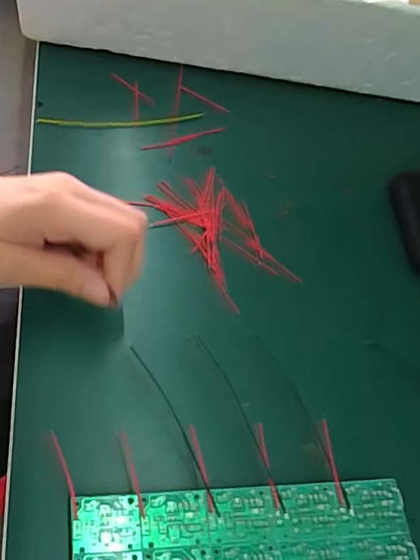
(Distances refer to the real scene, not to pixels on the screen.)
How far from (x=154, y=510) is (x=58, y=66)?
1.145ft

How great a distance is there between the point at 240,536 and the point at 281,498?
0.030 m

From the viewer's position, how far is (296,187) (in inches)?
14.89

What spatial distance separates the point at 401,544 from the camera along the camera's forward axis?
286mm

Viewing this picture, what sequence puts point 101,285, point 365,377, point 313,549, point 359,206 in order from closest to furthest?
point 101,285
point 313,549
point 365,377
point 359,206

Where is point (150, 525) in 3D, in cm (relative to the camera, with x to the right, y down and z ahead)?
(-3.4, 12.5, 25.4)

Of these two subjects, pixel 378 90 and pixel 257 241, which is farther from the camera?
pixel 378 90

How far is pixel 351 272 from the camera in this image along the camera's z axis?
365 millimetres

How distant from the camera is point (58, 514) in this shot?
0.296 m

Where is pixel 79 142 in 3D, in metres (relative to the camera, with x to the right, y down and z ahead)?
(-0.101, -0.104, 0.354)

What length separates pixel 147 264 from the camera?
0.323m

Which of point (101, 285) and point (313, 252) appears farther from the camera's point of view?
point (313, 252)

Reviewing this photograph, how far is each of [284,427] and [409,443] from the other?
0.246 feet

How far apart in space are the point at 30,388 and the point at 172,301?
10.9 cm

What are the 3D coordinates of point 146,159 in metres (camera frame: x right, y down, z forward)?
(-0.051, -0.090, 0.359)

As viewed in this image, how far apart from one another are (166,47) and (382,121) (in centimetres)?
18.1

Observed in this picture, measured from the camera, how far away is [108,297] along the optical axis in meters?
0.242

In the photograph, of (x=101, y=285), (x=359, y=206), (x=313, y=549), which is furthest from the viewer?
(x=359, y=206)

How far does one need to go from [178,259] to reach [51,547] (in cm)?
19.8

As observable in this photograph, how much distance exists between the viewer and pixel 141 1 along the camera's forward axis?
0.343 metres

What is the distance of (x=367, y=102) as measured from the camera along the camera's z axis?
1.401 ft

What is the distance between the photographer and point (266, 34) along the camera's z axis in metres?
0.373
